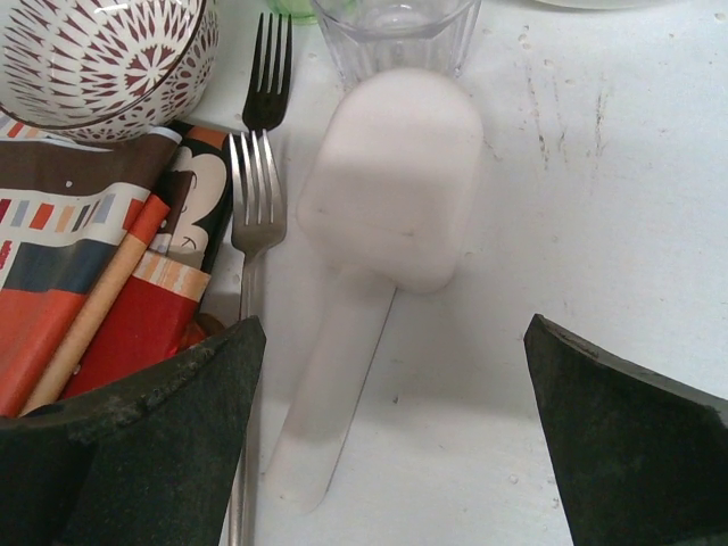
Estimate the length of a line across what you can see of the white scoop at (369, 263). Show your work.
Actual size ≈ 17.9 cm
Edges: (305, 511), (419, 71)
Size in pixels = sqrt((419 - 305)^2 + (511 - 71)^2) = 455 px
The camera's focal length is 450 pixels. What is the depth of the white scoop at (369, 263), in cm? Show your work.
Distance = focal length * actual size / size in pixels = 450 * 17.9 / 455 = 17.7 cm
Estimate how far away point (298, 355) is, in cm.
19.4
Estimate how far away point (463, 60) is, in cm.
21.8
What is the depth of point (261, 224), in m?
0.212
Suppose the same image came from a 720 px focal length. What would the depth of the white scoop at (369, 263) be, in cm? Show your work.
Distance = focal length * actual size / size in pixels = 720 * 17.9 / 455 = 28.3 cm
